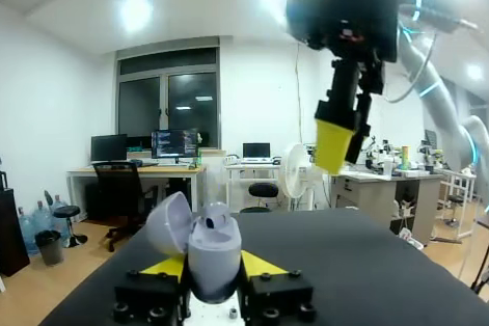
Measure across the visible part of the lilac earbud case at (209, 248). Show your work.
Real span ~ 5.3 cm
Edges: (165, 198), (235, 277)
Span in pixels = sqrt((235 - 165)**2 + (277 - 198)**2) = 106 px
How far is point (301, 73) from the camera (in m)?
2.607
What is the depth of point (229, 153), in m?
2.880
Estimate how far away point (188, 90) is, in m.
2.986
